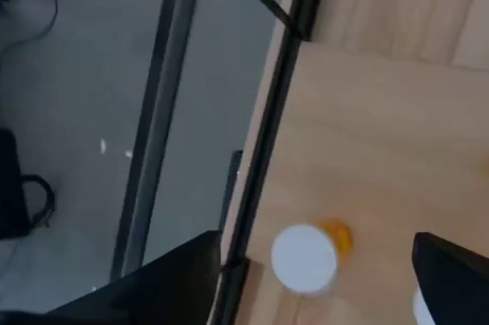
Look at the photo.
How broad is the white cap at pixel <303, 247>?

0.04 m.

